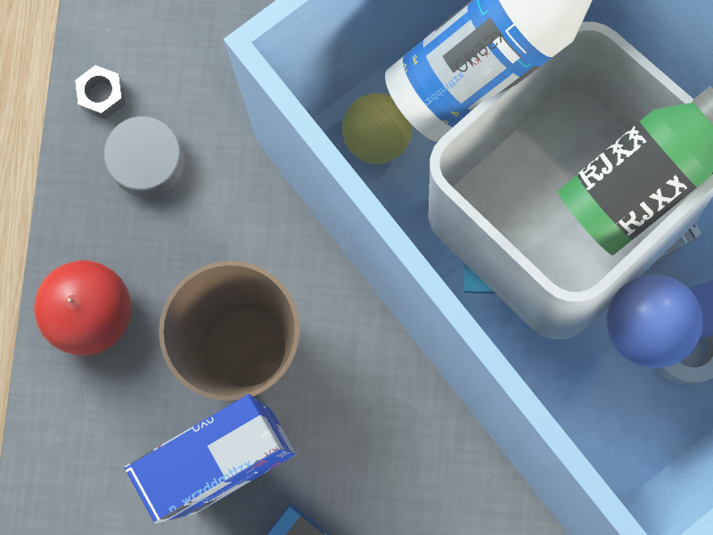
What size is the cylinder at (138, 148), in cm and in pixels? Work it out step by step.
Actual size ≈ 5.9 cm
Edges: (121, 122), (166, 190)
Size in the image = sqrt((166 - 121)^2 + (190 - 122)^2) = 82 px
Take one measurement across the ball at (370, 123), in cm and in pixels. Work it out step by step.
Actual size ≈ 4.9 cm
Edges: (355, 102), (395, 157)
Size in the image = sqrt((395 - 355)^2 + (157 - 102)^2) = 68 px
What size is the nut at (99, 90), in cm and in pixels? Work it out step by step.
Actual size ≈ 3.6 cm
Edges: (85, 72), (115, 111)
Size in the image = sqrt((115 - 85)^2 + (111 - 72)^2) = 49 px
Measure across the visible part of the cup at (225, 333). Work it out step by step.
Actual size ≈ 8.8 cm
Edges: (179, 380), (278, 281)
Size in the image = sqrt((278 - 179)^2 + (380 - 281)^2) = 140 px
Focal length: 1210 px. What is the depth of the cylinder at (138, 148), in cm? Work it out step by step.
Distance = focal length * actual size / size in the image = 1210 * 5.9 / 82 = 87.1 cm
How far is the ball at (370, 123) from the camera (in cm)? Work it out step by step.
Distance = focal length * actual size / size in the image = 1210 * 4.9 / 68 = 87.2 cm
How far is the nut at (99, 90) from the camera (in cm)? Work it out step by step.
Distance = focal length * actual size / size in the image = 1210 * 3.6 / 49 = 88.9 cm
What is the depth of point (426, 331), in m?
0.780
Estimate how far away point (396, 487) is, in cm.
86.3
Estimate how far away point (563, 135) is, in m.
0.809
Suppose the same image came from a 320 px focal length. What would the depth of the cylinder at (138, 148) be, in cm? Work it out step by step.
Distance = focal length * actual size / size in the image = 320 * 5.9 / 82 = 23.0 cm
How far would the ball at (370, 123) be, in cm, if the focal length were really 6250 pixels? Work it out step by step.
Distance = focal length * actual size / size in the image = 6250 * 4.9 / 68 = 450.4 cm
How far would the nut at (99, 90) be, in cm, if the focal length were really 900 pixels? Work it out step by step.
Distance = focal length * actual size / size in the image = 900 * 3.6 / 49 = 66.1 cm
